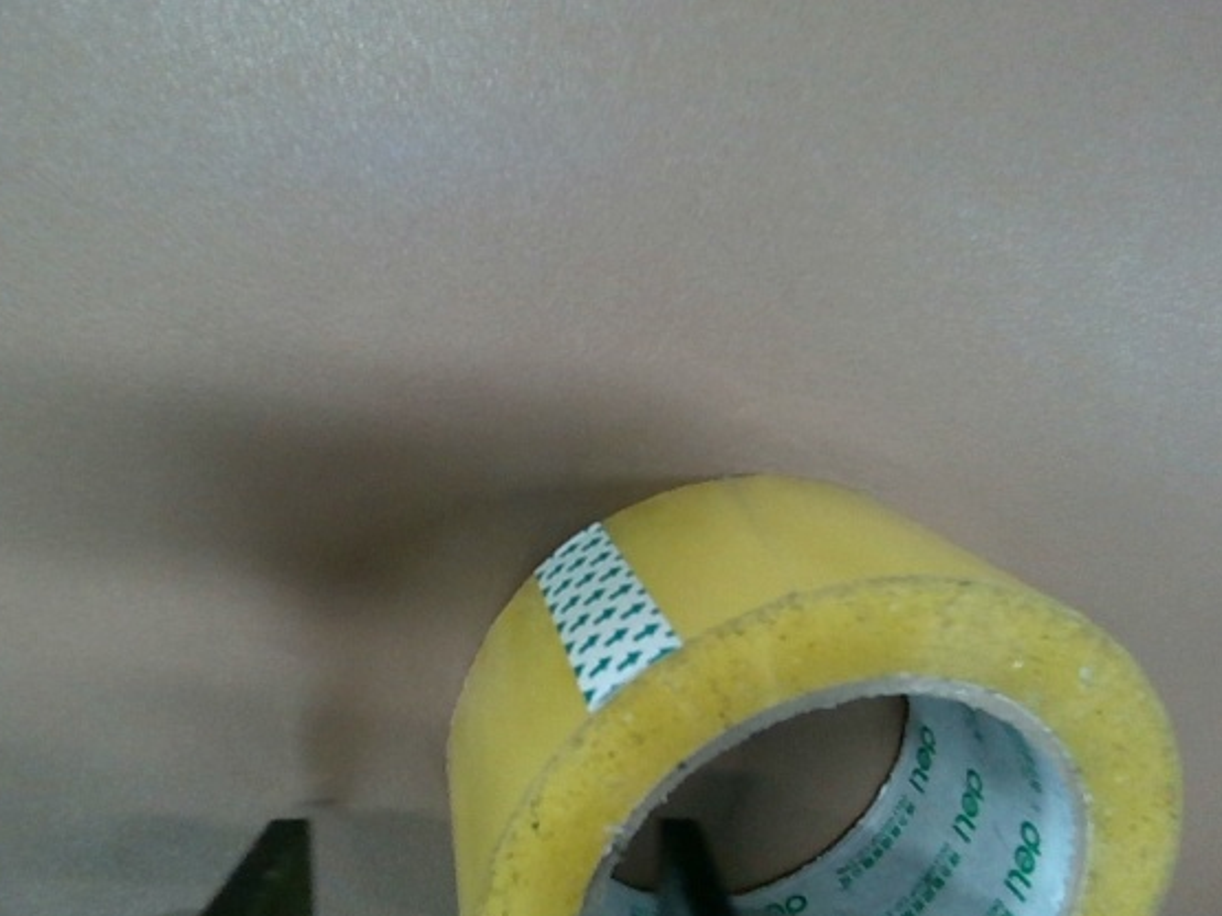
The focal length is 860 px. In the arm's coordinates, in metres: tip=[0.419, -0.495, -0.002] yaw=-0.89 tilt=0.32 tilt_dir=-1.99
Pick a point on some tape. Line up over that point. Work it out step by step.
Tape: pixel (793, 637)
Spot straight below the gripper: (483, 858)
Error right in the picture: about 0.038 m
Error up in the picture: about 0.066 m
Picture right, in the arm's axes = (cos(yaw), sin(yaw)) = (cos(-0.89), sin(-0.89)) = (0.629, -0.777)
Picture up, in the arm's axes = (-sin(yaw), cos(yaw)) = (0.777, 0.629)
Move = error right * picture right + error up * picture up = 0.038 * (0.629, -0.777) + 0.066 * (0.777, 0.629) = (0.075, 0.012) m
Goal = tip + move = (0.419, -0.495) + (0.075, 0.012) = (0.494, -0.483) m
Distance to move = sqrt(0.075^2 + 0.012^2) = 0.076 m
Lined up to begin with (within 0.02 m)? 0.076 >= 0.02, so no
